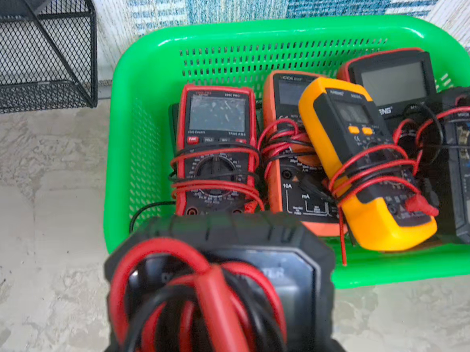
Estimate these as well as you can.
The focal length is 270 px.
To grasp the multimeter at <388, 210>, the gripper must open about 6 centimeters.
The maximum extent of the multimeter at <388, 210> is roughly 14 centimeters.
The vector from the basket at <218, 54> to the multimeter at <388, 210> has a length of 22 centimeters.
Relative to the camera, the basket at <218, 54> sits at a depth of 29 centimeters.
